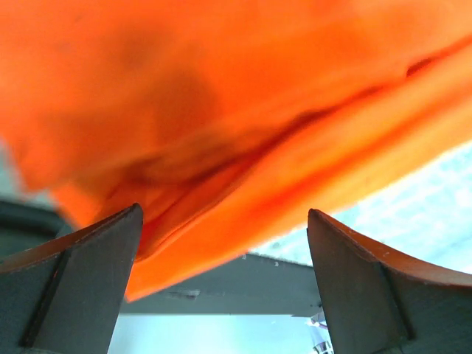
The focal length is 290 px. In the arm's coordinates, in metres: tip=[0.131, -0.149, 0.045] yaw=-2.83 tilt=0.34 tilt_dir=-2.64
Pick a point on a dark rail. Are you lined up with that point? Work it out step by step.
Dark rail: pixel (243, 283)
Spot straight below the gripper: (214, 188)
Error right in the picture ≈ 0.029 m
Error up in the picture ≈ -0.193 m
Picture right, in the arm's axes = (cos(yaw), sin(yaw)) = (cos(-2.83), sin(-2.83)) = (-0.952, -0.307)
Picture up, in the arm's axes = (-sin(yaw), cos(yaw)) = (0.307, -0.952)
Move = error right × picture right + error up × picture up = 0.029 × (-0.952, -0.307) + (-0.193) × (0.307, -0.952) = (-0.087, 0.175) m
Target = tip + move = (0.131, -0.149) + (-0.087, 0.175) = (0.044, 0.026) m
Distance to move = √((-0.087)² + 0.175²) = 0.195 m
Lined up (within 0.02 m)? 0.195 ≥ 0.02, so no
